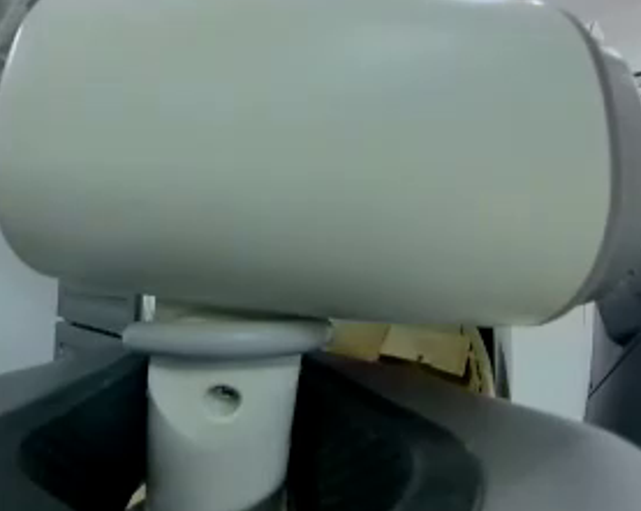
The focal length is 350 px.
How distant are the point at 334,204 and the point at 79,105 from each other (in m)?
0.05

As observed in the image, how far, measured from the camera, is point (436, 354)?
2.351 feet

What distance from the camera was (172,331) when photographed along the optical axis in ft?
0.23

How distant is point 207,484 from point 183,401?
2.5 centimetres

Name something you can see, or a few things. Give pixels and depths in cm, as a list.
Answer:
- white hair dryer (304, 158): 5.5 cm

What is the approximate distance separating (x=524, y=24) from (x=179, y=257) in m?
0.08

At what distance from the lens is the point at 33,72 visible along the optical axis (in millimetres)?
46

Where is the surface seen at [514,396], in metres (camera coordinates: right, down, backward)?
(0.260, 0.190, -0.458)

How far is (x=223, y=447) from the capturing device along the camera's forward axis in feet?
0.26

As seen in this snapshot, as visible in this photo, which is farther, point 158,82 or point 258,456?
point 258,456

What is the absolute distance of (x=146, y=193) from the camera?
0.05 m

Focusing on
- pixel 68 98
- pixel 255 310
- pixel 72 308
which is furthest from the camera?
pixel 72 308

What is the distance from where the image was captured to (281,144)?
54mm

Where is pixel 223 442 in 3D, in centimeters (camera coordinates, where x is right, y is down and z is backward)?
(-2.1, 4.5, -7.8)

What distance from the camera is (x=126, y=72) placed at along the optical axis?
0.05 metres

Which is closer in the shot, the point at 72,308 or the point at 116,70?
the point at 116,70

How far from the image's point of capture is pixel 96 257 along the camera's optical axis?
6.1cm
